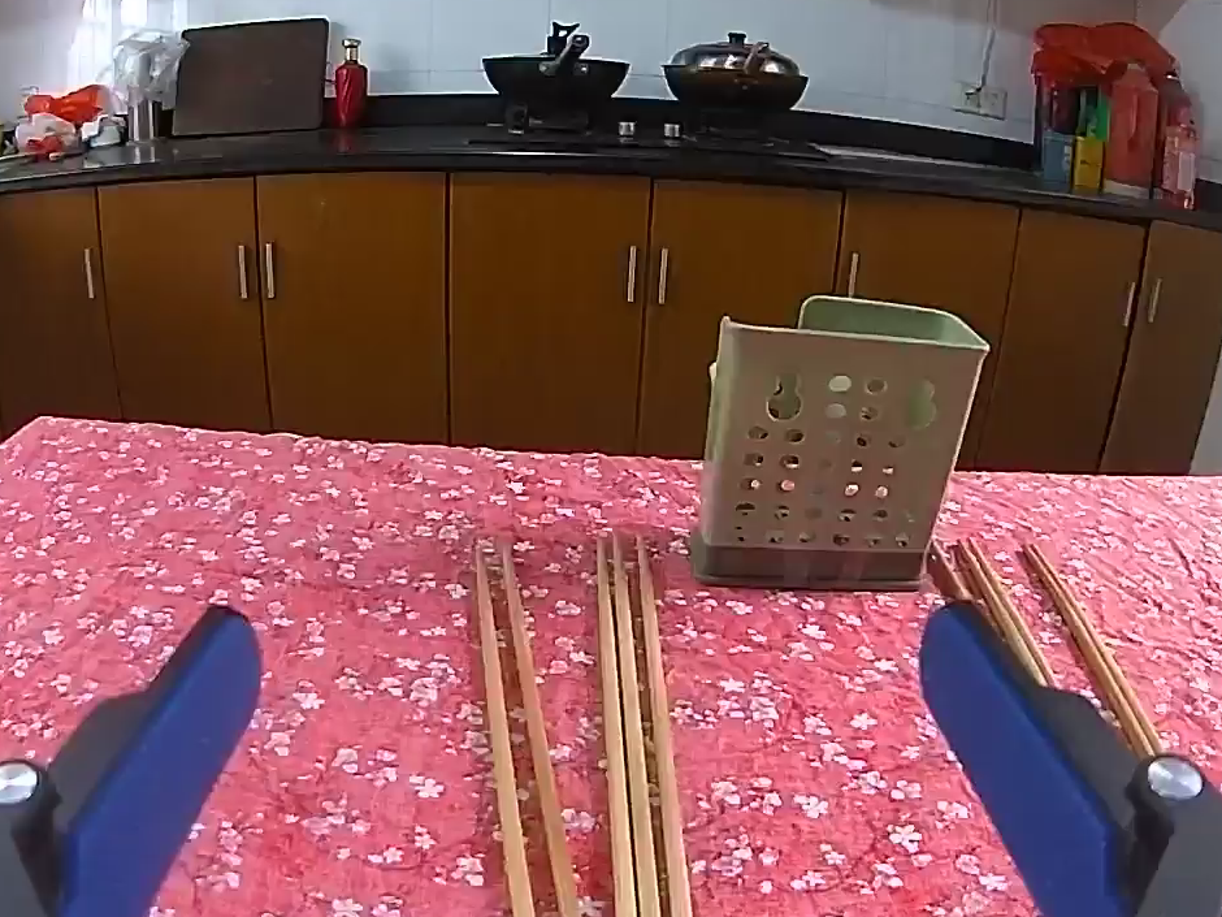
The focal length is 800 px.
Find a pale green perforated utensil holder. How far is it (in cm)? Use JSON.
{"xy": [837, 461], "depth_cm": 37.5}
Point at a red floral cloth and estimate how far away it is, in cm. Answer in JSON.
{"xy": [207, 584], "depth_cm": 36.9}
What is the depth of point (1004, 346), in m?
1.566
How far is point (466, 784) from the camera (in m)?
0.268
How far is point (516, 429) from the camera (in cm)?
158.7
